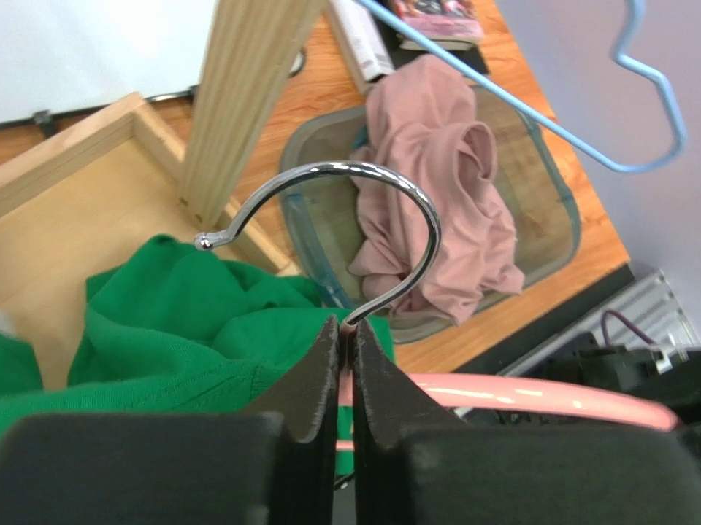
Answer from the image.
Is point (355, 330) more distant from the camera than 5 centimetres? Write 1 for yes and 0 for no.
1
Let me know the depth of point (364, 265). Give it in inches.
20.8 inches
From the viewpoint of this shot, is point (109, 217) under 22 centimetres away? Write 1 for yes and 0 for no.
0
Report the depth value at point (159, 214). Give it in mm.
479 millimetres
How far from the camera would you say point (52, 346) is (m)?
0.411 metres
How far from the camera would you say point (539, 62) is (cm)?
79.9 centimetres
